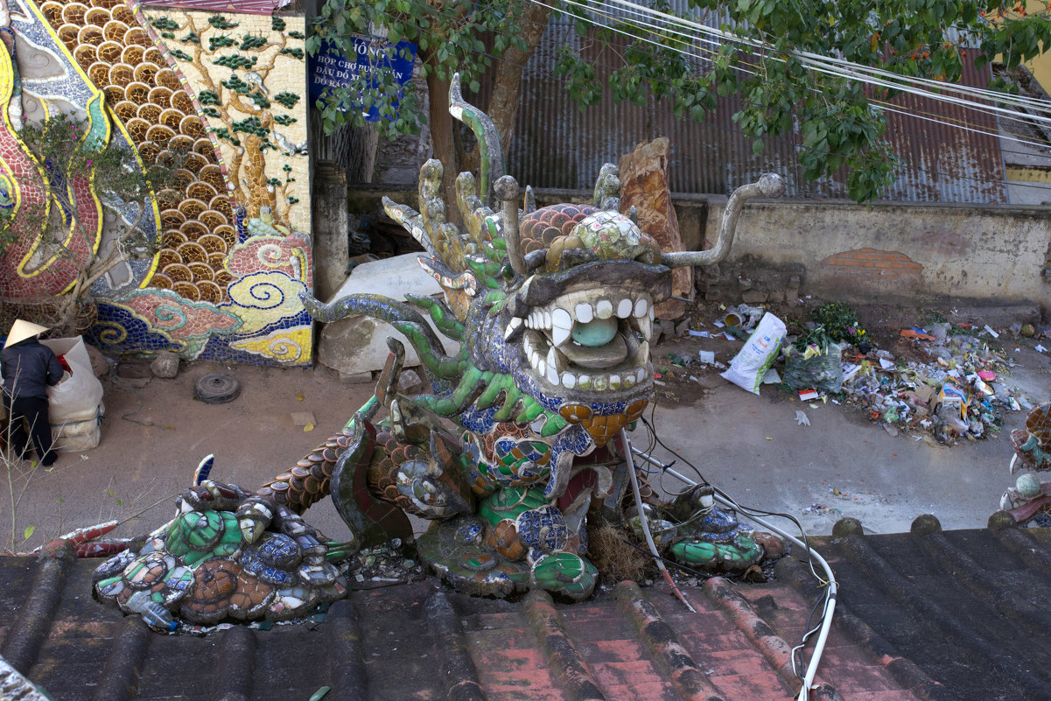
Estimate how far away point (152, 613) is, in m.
3.00
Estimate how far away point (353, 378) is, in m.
8.84
